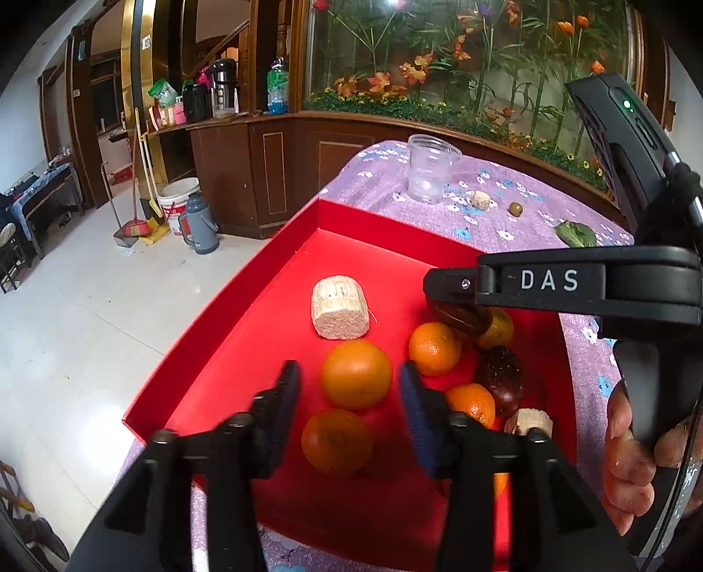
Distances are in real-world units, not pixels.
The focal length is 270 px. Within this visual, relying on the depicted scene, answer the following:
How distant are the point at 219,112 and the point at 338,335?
1.55 metres

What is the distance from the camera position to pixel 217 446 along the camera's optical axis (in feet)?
0.20

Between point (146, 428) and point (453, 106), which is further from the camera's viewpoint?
point (453, 106)

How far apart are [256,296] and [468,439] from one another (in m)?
0.17

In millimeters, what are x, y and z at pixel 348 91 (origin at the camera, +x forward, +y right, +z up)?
(1051, -10, 1006)

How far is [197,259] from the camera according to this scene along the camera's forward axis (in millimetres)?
1402

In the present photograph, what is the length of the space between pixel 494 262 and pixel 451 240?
153 mm

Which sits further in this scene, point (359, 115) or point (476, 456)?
point (359, 115)

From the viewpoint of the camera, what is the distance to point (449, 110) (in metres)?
1.02

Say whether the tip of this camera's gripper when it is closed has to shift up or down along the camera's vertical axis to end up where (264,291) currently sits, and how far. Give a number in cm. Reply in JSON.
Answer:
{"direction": "up", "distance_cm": 3.9}

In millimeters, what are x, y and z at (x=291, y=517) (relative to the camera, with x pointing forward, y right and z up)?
(97, -29, -107)

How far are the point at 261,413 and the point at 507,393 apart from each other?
0.433ft

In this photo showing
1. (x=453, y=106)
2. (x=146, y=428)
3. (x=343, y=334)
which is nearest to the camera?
(x=146, y=428)

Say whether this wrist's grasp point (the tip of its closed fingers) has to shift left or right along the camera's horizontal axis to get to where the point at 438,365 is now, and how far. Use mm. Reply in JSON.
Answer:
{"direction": "right", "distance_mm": 52}

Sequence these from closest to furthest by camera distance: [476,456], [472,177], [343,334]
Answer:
[476,456]
[343,334]
[472,177]

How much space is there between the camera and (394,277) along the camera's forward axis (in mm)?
225

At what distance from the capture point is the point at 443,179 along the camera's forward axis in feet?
1.11

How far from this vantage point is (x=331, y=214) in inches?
9.64

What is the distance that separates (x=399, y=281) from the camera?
22.2 cm

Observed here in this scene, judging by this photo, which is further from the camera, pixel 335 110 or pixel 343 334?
pixel 335 110

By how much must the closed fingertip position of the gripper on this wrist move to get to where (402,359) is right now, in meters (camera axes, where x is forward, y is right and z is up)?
(0.040, 0.034, -0.006)

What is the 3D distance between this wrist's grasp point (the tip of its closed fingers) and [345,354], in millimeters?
7

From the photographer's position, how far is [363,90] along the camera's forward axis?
1.02 metres

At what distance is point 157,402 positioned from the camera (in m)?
0.11

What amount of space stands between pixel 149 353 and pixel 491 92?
79.35 inches

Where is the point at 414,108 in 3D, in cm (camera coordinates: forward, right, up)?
(104.8, 31.0, 90.4)

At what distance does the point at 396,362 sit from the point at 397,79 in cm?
132.2
